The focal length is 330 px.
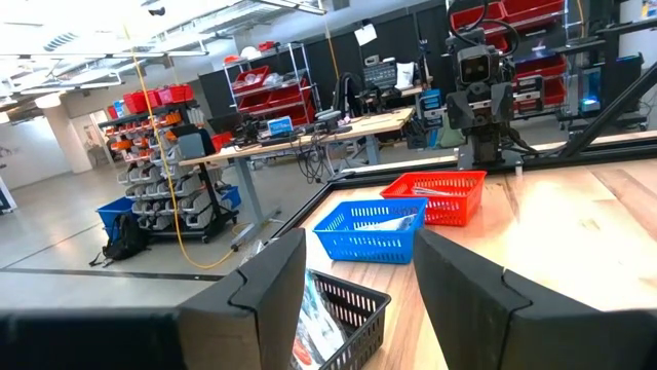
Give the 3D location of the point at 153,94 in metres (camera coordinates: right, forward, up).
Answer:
(-1.516, 2.811, 0.801)

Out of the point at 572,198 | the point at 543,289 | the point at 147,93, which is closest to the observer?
the point at 543,289

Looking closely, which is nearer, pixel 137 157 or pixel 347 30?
pixel 137 157

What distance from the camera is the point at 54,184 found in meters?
5.227

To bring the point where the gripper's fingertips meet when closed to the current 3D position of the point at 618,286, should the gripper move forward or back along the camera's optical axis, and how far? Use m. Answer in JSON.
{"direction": "forward", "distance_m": 0.219}

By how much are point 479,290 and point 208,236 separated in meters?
3.369

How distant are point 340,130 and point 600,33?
267.0cm

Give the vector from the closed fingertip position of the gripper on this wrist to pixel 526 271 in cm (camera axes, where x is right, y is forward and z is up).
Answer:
(21.6, 27.4, -7.8)

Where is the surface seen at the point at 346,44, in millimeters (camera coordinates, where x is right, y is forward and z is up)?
(216, 4780, 2067)

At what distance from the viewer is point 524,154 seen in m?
0.694

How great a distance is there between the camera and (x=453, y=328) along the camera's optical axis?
7.9cm

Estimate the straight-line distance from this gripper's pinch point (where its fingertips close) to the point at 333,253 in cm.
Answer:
40.1

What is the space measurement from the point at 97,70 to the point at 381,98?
14.807 feet

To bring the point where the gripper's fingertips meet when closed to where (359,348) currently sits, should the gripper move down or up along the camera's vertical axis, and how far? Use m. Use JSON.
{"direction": "down", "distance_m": 0.127}

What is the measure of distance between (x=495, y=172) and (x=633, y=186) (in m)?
0.220

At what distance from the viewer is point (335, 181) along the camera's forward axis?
863 millimetres

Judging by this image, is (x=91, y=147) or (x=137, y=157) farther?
(x=91, y=147)

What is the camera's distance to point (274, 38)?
5.222 m

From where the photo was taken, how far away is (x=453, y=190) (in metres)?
0.602

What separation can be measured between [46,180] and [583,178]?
6745 millimetres

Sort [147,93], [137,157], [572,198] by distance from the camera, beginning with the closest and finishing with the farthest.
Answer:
[572,198]
[147,93]
[137,157]

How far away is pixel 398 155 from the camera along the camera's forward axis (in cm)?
351.6

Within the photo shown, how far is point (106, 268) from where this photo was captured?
3081 mm

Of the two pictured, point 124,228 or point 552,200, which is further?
point 124,228

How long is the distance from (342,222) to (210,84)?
18.009 ft

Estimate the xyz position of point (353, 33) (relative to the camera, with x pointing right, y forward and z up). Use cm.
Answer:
(31.6, 471.9, 220.4)

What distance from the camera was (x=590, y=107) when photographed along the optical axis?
3.344m
